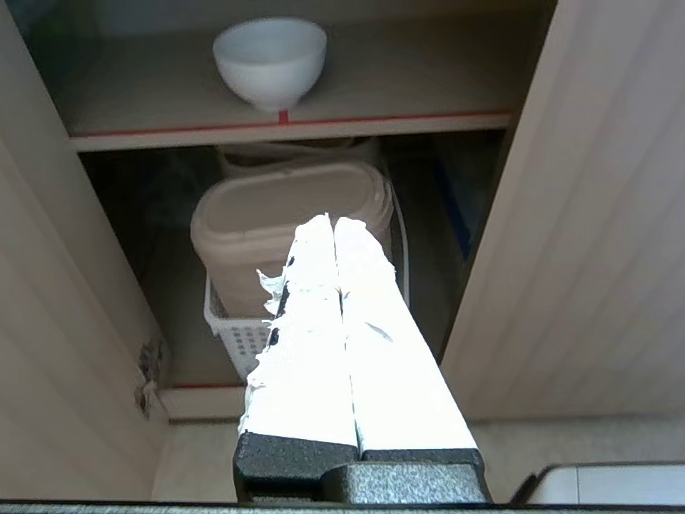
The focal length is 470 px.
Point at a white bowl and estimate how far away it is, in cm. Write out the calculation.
Pixel: (269, 48)
Edges: (217, 65), (322, 65)
Size in pixels = 322 - 217 = 105 px
True size ≈ 10.2 cm
Depth = focal length · true size / size in pixels = 470 · 10.2 / 105 = 45.7 cm
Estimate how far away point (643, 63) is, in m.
0.301
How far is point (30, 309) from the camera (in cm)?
40.4
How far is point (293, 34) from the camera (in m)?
0.494
